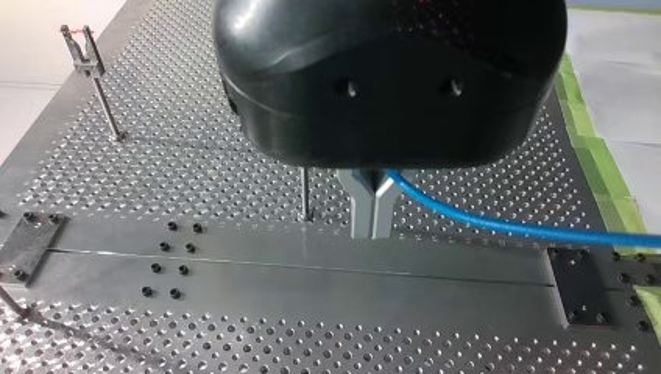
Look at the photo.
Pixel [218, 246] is 0.00 m above the table.
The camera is 0.45 m above the table.
